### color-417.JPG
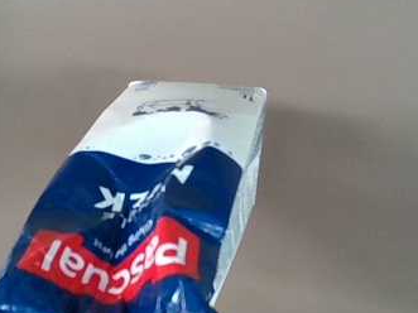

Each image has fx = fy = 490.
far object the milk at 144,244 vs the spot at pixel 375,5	spot at pixel 375,5
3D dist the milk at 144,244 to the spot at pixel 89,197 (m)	0.03
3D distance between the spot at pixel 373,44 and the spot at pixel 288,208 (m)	0.15
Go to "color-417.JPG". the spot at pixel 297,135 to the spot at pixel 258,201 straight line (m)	0.07
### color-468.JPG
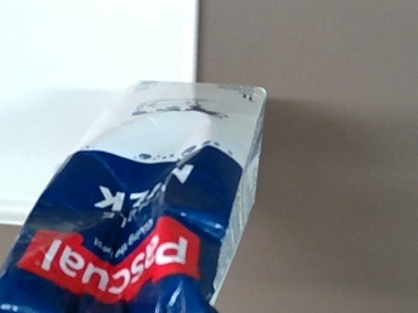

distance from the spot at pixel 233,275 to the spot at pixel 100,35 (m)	0.22
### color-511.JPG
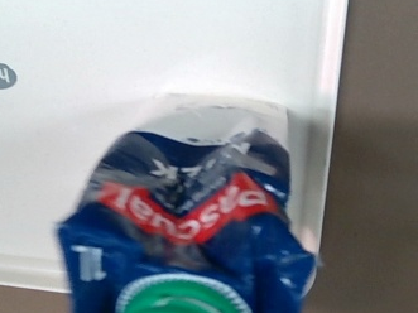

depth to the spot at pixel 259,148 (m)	0.16
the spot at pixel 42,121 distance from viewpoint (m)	0.30
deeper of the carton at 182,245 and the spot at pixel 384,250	spot at pixel 384,250
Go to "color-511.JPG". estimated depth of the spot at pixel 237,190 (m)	0.12
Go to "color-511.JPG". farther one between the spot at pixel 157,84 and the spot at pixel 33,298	spot at pixel 33,298
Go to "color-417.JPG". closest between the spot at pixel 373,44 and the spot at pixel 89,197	spot at pixel 89,197
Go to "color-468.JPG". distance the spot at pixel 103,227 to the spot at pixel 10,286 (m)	0.03
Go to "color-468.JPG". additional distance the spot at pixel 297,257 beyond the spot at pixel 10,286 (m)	0.30
